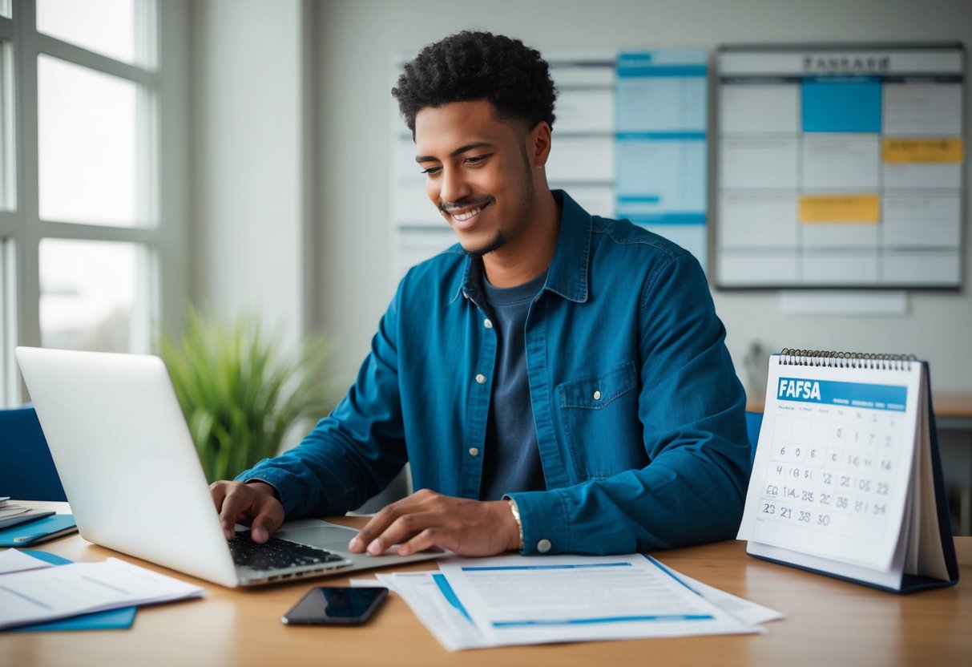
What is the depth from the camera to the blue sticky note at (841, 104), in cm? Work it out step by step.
Edge pixels: (801, 103), (881, 103)
Actual span across the line of sight ≈ 29.9 cm
Span in pixels = 881 − 801 = 80 px
Focal length ≈ 880 px
Distance from the camera = focal length × actual span / span in pixels = 880 × 29.9 / 80 = 328.9 cm
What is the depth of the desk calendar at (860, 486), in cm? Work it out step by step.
Edge pixels: (850, 353), (851, 581)
Actual span across the line of sight ≈ 25.9 cm
Span in pixels = √((851 − 850)² + (581 − 353)²) = 228 px
Distance from the camera = focal length × actual span / span in pixels = 880 × 25.9 / 228 = 100.0 cm
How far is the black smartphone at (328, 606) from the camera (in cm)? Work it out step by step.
Edge pixels: (281, 621), (388, 590)
Actual span across the line of sight ≈ 11.3 cm
Span in pixels = √((388 − 281)² + (621 − 590)²) = 111 px
Distance from the camera = focal length × actual span / span in pixels = 880 × 11.3 / 111 = 89.6 cm
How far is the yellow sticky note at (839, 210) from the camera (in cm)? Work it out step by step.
Edge pixels: (798, 208), (880, 208)
Actual span across the line of sight ≈ 30.9 cm
Span in pixels = 880 − 798 = 82 px
Distance from the camera = focal length × actual span / span in pixels = 880 × 30.9 / 82 = 331.6 cm
